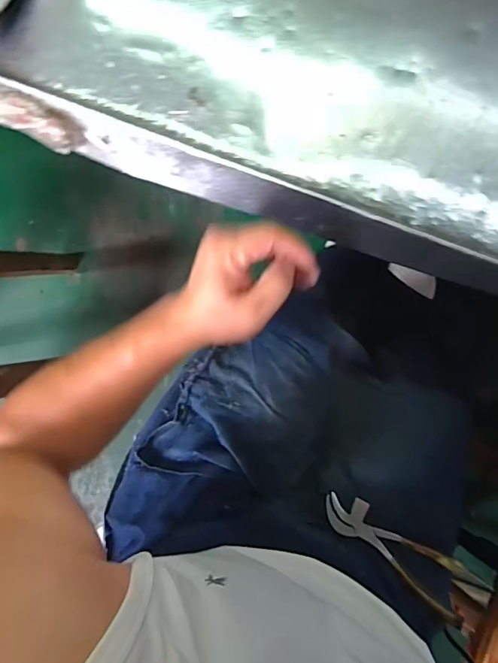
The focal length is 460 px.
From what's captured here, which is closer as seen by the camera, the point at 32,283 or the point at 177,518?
the point at 177,518

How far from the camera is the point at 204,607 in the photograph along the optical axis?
0.269m

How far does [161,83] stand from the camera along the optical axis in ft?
1.340

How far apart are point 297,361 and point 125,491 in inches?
10.11

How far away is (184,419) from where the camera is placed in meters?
0.566

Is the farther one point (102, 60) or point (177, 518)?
point (177, 518)

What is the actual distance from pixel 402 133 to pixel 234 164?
0.493 ft

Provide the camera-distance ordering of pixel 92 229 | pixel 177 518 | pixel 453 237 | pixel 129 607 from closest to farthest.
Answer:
1. pixel 129 607
2. pixel 453 237
3. pixel 177 518
4. pixel 92 229

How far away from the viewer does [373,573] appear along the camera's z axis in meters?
0.524

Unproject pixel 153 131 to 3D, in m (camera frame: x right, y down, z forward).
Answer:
(-0.085, -0.177, 0.406)

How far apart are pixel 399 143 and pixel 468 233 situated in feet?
0.323

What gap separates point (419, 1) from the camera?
390mm

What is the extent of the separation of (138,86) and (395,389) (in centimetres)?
45.3

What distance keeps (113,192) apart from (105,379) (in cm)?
84.7

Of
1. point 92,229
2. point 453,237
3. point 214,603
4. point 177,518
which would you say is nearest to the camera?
point 214,603

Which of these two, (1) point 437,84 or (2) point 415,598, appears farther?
(2) point 415,598

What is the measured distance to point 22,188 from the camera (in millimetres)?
1135

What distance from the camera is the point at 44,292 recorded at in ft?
3.741

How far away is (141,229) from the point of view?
3.700 ft

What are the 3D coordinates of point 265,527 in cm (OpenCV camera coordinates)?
(2.0, 22.9, 53.8)

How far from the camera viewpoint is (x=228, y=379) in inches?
22.45

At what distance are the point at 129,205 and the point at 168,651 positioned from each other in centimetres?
103.5

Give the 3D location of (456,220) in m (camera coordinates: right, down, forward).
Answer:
(0.176, -0.094, 0.390)
